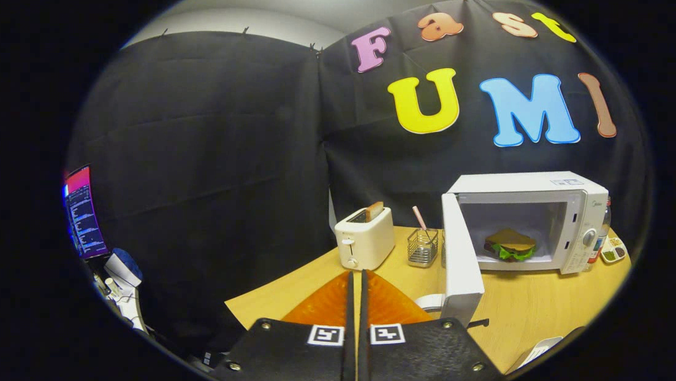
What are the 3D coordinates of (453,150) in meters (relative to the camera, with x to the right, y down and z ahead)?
(0.424, -0.176, 0.646)

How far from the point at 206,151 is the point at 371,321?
92.1 centimetres

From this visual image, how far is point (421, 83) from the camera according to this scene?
67.1 cm

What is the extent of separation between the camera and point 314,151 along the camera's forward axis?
1.051 m

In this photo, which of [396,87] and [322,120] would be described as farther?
[322,120]

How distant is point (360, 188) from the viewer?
980 millimetres

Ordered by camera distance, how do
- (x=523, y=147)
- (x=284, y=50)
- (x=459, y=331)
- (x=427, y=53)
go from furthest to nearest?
(x=284, y=50)
(x=427, y=53)
(x=523, y=147)
(x=459, y=331)

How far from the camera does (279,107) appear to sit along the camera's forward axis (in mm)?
927

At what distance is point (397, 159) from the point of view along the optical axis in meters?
0.821

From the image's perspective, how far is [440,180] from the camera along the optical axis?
2.302 feet

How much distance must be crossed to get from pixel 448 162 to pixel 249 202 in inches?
34.29

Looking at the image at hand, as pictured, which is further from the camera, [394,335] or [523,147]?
[523,147]

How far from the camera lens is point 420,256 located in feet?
1.664

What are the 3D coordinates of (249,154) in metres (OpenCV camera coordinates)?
(-0.413, -0.188, 0.859)

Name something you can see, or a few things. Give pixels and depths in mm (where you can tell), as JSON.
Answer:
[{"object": "wooden table", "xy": [543, 308]}, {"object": "white toaster", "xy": [364, 237], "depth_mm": 511}, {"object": "monitor", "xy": [84, 213]}, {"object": "sandwich", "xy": [510, 245], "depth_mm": 313}, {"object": "wire basket", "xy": [421, 247]}, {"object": "small dish", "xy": [612, 250]}]

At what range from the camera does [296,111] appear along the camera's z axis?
0.981 meters

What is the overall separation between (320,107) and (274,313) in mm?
1130

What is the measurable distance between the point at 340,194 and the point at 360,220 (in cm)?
49.9
